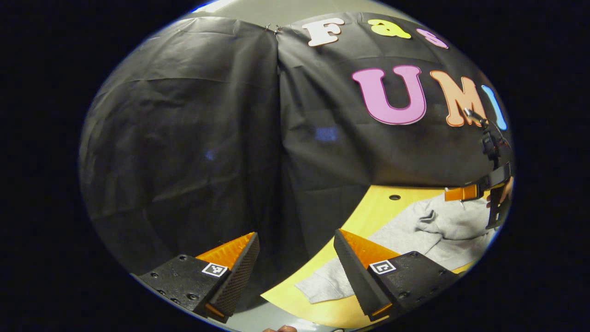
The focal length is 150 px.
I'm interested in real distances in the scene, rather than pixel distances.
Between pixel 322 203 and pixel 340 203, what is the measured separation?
0.10m

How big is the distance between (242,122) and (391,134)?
1.980 feet

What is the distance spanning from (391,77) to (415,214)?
63.4 centimetres

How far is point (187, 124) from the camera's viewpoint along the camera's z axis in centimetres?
30.7

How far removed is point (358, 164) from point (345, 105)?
0.33m

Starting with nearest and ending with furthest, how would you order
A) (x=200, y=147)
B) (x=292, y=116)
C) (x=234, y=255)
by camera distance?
(x=234, y=255) → (x=200, y=147) → (x=292, y=116)

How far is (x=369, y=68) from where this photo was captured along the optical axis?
464 mm

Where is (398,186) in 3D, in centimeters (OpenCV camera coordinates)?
(50.8, 10.2, 59.8)

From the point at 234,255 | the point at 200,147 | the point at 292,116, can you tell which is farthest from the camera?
the point at 292,116

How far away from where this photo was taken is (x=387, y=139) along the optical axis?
0.55 meters

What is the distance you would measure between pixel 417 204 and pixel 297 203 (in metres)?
0.61

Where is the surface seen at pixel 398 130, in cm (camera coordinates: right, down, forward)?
(44.7, -18.1, 50.3)

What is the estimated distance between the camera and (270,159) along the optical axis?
0.63m

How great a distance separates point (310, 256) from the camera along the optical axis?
0.90m

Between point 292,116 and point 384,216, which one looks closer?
point 384,216

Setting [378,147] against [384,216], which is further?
[378,147]

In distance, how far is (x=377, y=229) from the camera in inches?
14.35

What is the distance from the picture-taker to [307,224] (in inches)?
32.49

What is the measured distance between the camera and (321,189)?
0.75 m

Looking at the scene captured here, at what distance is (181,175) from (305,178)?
1.882 ft

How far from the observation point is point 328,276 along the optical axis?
223mm

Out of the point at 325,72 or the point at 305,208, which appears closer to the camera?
the point at 325,72

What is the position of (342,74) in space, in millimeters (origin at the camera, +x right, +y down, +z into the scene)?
(227, -503, 547)
